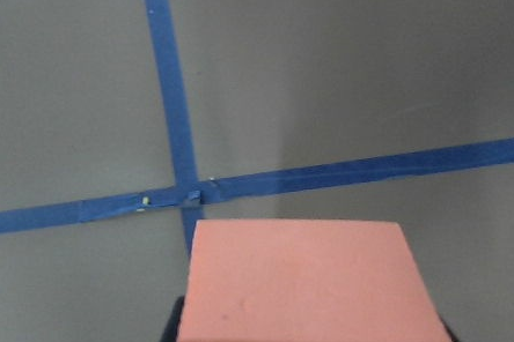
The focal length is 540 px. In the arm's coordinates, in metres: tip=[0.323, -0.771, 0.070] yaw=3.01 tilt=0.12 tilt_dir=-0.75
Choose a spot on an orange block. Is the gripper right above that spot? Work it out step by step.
Orange block: at (307, 311)
Spot straight below the gripper: (299, 322)
Offset right in the picture ≈ 0.004 m
Offset up in the picture ≈ 0.018 m
Picture right, in the arm's axes = (cos(yaw), sin(yaw)) = (cos(3.01), sin(3.01)) = (-0.991, 0.131)
Picture up, in the arm's axes = (-sin(yaw), cos(yaw)) = (-0.131, -0.991)
Move = offset right × picture right + offset up × picture up = 0.004 × (-0.991, 0.131) + 0.018 × (-0.131, -0.991) = (-0.006, -0.017) m
Goal = tip + move = (0.323, -0.771) + (-0.006, -0.017) = (0.317, -0.788) m
Distance to move = √((-0.006)² + (-0.017)²) = 0.018 m
Lined up (within 0.02 m)? 0.018 < 0.02, so yes
